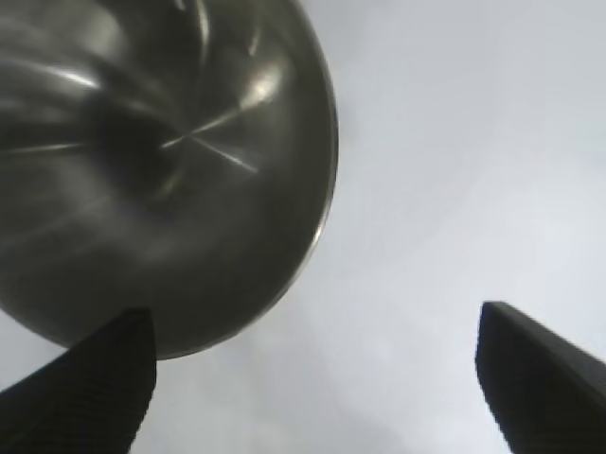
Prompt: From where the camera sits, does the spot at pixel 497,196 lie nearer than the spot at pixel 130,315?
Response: No

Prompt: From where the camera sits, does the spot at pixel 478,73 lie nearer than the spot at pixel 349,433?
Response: Yes

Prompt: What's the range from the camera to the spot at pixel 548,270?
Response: Estimated at 28.4 centimetres.

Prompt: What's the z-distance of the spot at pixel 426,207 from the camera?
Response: It's 28.7 centimetres away.

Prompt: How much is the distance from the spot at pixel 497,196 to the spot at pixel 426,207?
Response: About 4.0 centimetres.

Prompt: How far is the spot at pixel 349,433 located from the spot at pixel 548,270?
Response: approx 15.9 centimetres

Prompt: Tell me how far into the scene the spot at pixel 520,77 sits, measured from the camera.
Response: About 26.8 centimetres.

